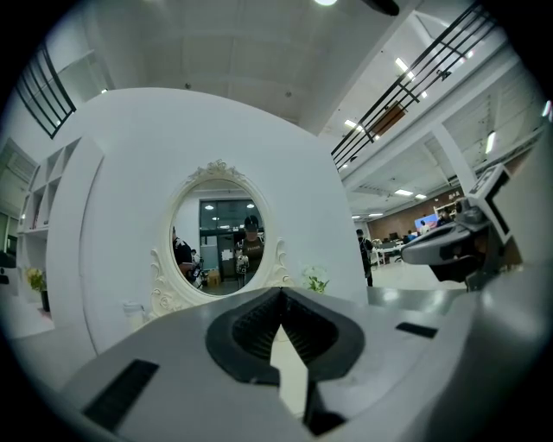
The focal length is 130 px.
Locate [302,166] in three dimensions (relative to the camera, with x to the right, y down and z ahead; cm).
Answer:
(18.4, -38.7, 87.0)

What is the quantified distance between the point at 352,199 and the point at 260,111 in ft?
12.720

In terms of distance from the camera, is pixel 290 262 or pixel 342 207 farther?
pixel 342 207

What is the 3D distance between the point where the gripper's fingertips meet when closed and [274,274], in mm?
494

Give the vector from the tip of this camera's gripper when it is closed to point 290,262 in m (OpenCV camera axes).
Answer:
(0.061, 0.154, 0.519)

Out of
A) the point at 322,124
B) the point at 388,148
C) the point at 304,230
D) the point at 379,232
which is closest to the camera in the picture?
the point at 304,230

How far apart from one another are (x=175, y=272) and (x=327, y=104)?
521.0cm

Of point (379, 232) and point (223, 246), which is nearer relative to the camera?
point (223, 246)

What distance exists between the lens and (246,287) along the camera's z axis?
0.521m

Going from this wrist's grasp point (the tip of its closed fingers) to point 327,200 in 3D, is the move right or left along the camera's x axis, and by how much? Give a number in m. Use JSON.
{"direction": "right", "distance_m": 0.332}

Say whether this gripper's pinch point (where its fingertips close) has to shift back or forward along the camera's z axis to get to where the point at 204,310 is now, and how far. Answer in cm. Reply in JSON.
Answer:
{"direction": "back", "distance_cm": 4.5}

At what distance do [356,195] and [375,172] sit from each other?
4.249 feet

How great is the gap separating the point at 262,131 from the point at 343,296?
4.135 ft

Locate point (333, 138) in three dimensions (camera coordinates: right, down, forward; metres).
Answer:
(2.416, -3.489, 4.704)

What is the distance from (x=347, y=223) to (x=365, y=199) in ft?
13.250

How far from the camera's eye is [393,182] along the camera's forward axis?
10.161 feet

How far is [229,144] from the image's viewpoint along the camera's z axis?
0.737 meters

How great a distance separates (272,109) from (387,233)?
671.5cm

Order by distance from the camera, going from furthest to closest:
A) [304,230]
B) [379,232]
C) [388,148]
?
[379,232] > [388,148] > [304,230]

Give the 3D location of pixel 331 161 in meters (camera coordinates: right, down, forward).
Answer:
(0.467, -0.506, 1.011)

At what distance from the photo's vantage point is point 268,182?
733mm

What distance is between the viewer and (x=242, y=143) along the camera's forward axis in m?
0.769

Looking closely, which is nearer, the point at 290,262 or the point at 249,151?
the point at 290,262

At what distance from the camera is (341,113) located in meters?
3.522

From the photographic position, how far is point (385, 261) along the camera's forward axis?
13.992 feet

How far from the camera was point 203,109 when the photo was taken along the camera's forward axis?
2.560 feet

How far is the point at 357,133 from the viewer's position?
2577mm
